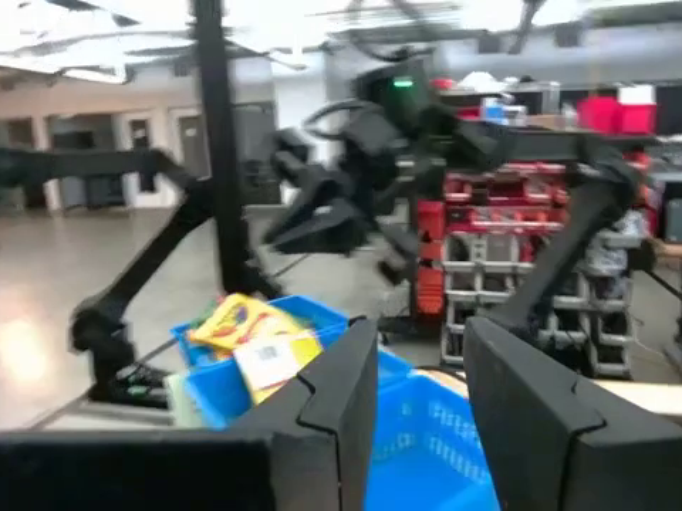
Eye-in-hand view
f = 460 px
(1) How far are the surface at column 652, row 168 and the surface at column 294, row 413 from each other? [feet] A rough figure will do. Leave out the unit.
Solution: 8
(2) Between the surface at column 650, row 125 and the surface at column 61, row 312, which is further from where the shot was taken?
Solution: surface at column 61, row 312
(3) How far back is the surface at column 318, row 85 relative to the surface at column 652, row 168, as seen by the camera? [feet] A rough figure will do. Leave out the unit.
Solution: 9
(4) Hey, which is nearer the camera, the surface at column 669, row 413 or the surface at column 537, row 173?
Solution: surface at column 669, row 413
(5) The surface at column 650, row 125 is how far from the surface at column 318, row 85? [feet] A rough figure will do. Leave out the unit.
Solution: 12
